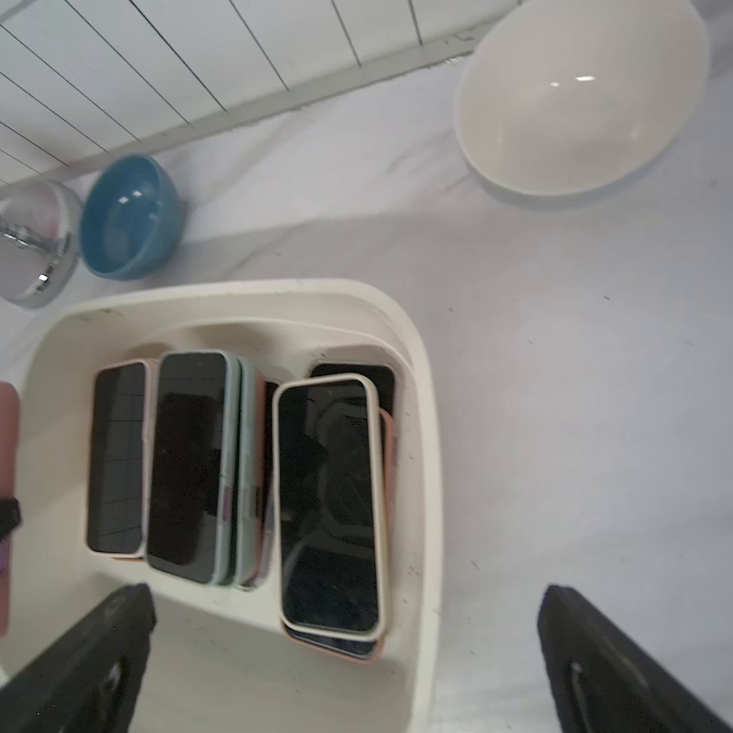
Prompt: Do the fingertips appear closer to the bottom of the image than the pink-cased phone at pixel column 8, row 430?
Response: yes

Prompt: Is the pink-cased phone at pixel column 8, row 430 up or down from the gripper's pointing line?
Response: down

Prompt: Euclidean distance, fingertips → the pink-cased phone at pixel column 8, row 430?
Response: about 251 millimetres

